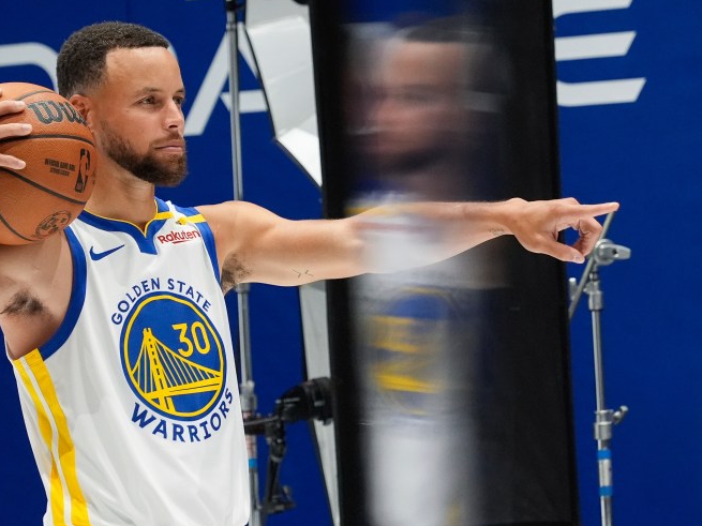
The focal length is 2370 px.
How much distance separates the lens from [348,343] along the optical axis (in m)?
6.02

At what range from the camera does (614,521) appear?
9102mm

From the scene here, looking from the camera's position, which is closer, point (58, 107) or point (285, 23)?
point (58, 107)

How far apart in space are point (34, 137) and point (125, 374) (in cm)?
68

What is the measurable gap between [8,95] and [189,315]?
32.4 inches

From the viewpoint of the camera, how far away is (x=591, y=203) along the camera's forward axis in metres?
9.08

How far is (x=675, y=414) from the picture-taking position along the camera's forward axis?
8.96 m

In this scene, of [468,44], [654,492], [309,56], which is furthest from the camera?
[654,492]

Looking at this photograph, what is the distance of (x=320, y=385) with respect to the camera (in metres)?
7.48

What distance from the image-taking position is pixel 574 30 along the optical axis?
9.15 metres

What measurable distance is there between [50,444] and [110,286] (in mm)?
354

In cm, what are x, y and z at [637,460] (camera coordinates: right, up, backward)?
(109, -75, -904)

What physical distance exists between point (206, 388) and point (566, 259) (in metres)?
0.81

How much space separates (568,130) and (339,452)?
3.48 metres

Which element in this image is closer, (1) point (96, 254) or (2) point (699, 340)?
(1) point (96, 254)

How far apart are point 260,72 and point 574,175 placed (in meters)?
2.06

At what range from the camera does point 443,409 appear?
6114mm

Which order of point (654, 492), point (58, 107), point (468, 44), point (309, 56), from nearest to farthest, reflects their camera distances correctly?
point (58, 107), point (468, 44), point (309, 56), point (654, 492)

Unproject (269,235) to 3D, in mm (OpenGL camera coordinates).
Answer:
(-194, 67, -5654)

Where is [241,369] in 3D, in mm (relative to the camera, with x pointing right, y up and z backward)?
(-409, -397, -8863)

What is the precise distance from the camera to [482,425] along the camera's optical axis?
6190 mm

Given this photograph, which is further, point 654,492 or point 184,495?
point 654,492

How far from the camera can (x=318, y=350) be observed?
7.82 meters
